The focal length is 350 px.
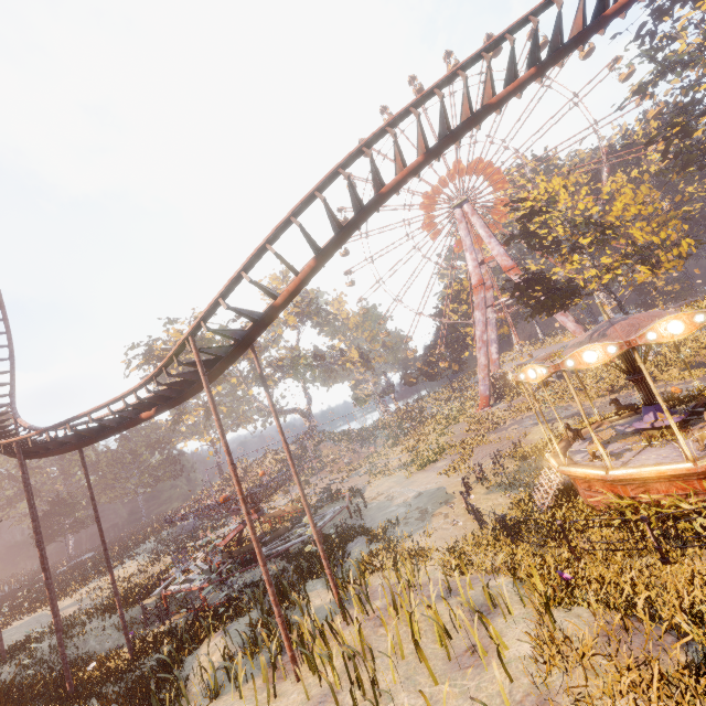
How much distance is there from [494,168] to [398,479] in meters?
42.8

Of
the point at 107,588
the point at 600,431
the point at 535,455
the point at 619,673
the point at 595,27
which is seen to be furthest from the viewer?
the point at 107,588

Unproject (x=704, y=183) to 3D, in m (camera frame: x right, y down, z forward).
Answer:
(46.44, -22.38, 46.66)

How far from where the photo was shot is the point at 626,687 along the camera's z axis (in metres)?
5.00

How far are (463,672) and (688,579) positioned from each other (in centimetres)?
549

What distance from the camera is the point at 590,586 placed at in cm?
812

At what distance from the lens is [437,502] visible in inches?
723

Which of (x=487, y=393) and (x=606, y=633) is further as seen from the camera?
(x=487, y=393)

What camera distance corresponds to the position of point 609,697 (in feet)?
16.3

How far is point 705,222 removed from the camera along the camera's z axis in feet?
167

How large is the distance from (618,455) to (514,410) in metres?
25.5

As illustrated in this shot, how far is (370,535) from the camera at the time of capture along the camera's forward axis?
654 inches

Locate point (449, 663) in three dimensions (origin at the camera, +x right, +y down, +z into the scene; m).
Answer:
(1.98, 6.37, 7.25)

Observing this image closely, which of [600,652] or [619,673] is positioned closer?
[619,673]

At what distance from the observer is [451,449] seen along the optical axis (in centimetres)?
2948

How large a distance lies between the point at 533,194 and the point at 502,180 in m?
16.5

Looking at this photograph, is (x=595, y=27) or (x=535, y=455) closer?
(x=595, y=27)

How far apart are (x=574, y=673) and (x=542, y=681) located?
52 centimetres

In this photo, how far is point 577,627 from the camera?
20.3 feet

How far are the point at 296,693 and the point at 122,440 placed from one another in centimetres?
7377

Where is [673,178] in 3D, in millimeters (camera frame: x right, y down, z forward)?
(30071, -16407, 33125)

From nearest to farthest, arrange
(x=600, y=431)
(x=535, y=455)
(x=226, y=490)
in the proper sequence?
(x=600, y=431)
(x=535, y=455)
(x=226, y=490)

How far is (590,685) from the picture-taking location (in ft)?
17.6
